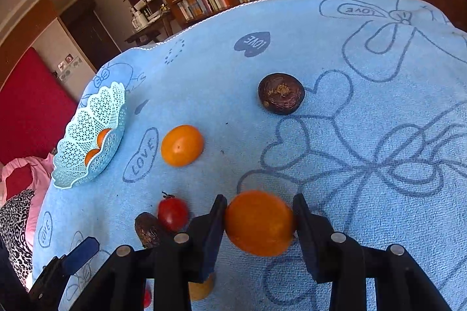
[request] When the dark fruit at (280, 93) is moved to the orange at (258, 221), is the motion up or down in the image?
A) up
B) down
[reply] B)
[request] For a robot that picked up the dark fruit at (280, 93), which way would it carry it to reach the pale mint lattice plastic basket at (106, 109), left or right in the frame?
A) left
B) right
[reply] A)
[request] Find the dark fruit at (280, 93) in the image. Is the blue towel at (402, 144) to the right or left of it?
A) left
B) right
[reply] B)
